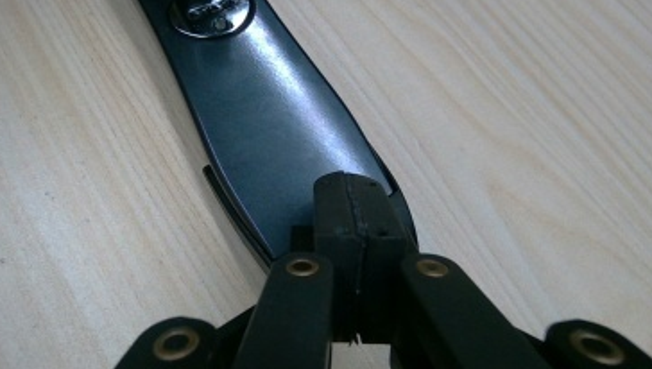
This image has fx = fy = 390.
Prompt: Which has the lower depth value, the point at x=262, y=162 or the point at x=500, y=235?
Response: Pretty sure it's the point at x=262, y=162.

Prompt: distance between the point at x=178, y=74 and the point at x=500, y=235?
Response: Estimated: 12.2 cm.

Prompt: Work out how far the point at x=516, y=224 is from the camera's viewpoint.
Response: 14.3 cm or so.

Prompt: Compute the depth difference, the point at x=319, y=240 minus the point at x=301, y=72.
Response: Roughly -5.2 cm.

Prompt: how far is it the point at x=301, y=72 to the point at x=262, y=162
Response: 3.4 cm or so.

